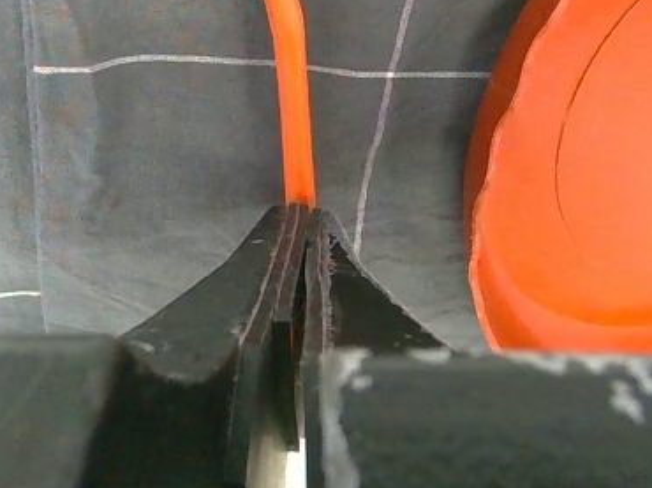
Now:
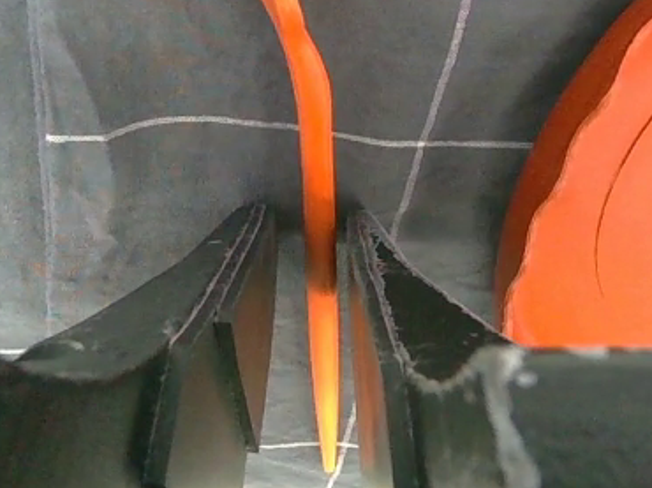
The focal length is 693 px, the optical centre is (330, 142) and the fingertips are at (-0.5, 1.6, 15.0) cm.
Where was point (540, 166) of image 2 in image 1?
[496, 99]
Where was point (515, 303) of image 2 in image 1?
[480, 234]
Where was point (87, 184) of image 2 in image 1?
[73, 119]
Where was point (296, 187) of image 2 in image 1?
[275, 125]
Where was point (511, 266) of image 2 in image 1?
[474, 199]
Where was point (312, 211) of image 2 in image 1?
[290, 149]
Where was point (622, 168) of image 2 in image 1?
[575, 99]
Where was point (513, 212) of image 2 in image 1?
[475, 144]
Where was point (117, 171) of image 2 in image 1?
[102, 106]
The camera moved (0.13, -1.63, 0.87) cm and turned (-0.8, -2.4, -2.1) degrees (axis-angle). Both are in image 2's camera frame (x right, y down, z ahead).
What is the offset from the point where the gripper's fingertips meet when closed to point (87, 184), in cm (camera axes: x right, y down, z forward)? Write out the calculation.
In image 1: (73, 119)
Lens distortion: small
Without the rotation = (73, 119) rotated by (0.8, 2.4, 2.1) degrees = (107, 101)
Parallax in y = 101 - 184 = -83 px
Pixels from centre = 101 - 142 = -41 px
Depth = (focal length · move down - pixels from centre · move ahead) / parallax = (693 · (-1.63) - (-41) · 0.87) / (-83) = (-1129.59 - (-35.67)) / (-83) = -1093.92 / (-83) = 13.2 cm
Right of the camera = (x - centre x) · depth / focal length = (87 - 330) · 13.2 / 693 = -4.6 cm
Down from the camera = (y - centre y) · depth / focal length = (184 - 142) · 13.2 / 693 = 0.8 cm
From the fingertips = (right, down, depth) - fingertips = (-4.6, 0.8, 13.2) - (-0.5, 1.6, 15.0) = (-4.1, -0.8, -1.8) cm
Between the fingers? no
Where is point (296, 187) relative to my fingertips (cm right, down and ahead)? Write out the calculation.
In image 1: (275, 125)
Lens distortion: small
Without the rotation = (275, 125) rotated by (0.8, 2.4, 2.1) degrees = (305, 114)
Parallax in y = 114 - 187 = -73 px
Pixels from centre = 114 - 142 = -28 px
Depth = (focal length · move down - pixels from centre · move ahead) / parallax = (693 · (-1.63) - (-28) · 0.87) / (-73) = (-1129.59 - (-24.36)) / (-73) = -1105.23 / (-73) = 15.1 cm
Right of the camera = (x - centre x) · depth / focal length = (296 - 330) · 15.1 / 693 = -0.7 cm
Down from the camera = (y - centre y) · depth / focal length = (187 - 142) · 15.1 / 693 = 1.0 cm
From the fingertips = (right, down, depth) - fingertips = (-0.7, 1.0, 15.1) - (-0.5, 1.6, 15.0) = (-0.2, -0.6, 0.1) cm
Between the fingers? maybe
